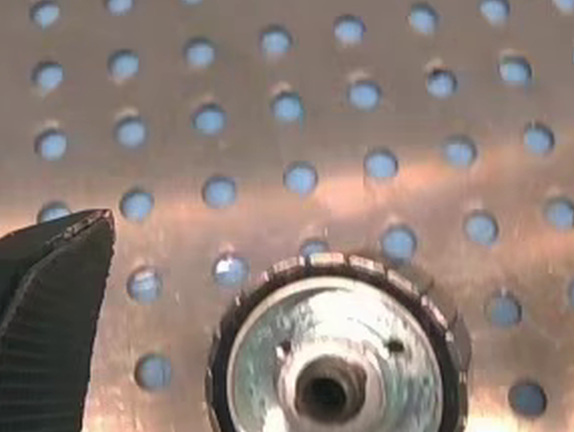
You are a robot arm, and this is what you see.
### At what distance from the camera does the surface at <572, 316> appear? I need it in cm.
17.0 cm

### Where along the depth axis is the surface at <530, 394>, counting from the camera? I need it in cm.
16.4 cm

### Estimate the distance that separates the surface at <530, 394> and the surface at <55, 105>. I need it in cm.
12.5 cm

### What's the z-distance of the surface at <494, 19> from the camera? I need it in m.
0.195 m

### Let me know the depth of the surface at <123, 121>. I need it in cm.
18.8 cm

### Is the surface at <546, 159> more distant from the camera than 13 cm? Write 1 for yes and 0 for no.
1

